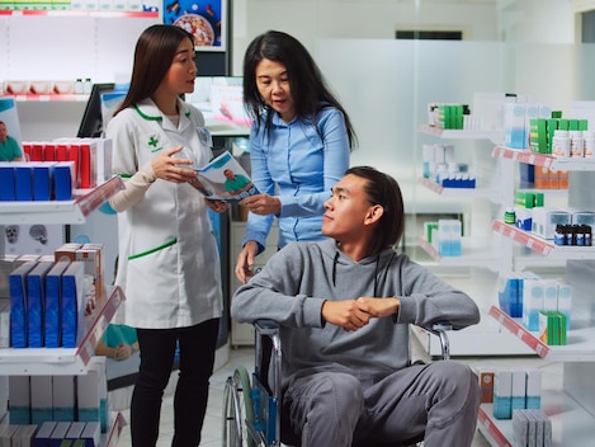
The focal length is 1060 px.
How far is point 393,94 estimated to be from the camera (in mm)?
8655

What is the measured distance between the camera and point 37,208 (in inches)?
101

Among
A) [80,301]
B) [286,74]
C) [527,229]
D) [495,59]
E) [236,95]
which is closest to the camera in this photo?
[80,301]

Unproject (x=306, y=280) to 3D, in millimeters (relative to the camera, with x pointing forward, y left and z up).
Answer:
(3242, -27, -173)

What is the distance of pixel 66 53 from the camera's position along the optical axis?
7.61m

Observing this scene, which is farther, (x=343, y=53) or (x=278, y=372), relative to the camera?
(x=343, y=53)

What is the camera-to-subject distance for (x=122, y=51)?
7.57 metres

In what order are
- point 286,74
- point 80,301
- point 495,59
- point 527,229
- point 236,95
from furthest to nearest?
point 495,59
point 236,95
point 527,229
point 286,74
point 80,301

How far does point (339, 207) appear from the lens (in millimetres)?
3213

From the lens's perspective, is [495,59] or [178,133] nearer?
[178,133]

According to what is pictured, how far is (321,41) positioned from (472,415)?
6.04m

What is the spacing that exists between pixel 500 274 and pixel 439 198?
283 centimetres

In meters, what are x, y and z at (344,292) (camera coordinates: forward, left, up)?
(3.23, -0.14, -0.21)

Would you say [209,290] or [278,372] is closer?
[278,372]

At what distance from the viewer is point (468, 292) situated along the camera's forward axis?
24.6 ft

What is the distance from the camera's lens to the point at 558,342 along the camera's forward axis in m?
4.31

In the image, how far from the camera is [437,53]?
8483mm

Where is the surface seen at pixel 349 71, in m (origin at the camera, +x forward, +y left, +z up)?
(8.63, -0.42, 1.24)

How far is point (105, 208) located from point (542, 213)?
6.18ft

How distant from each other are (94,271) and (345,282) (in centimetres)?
76

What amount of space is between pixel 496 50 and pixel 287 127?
5.17 m

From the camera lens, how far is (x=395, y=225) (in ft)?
10.7

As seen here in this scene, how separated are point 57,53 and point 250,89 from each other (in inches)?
166
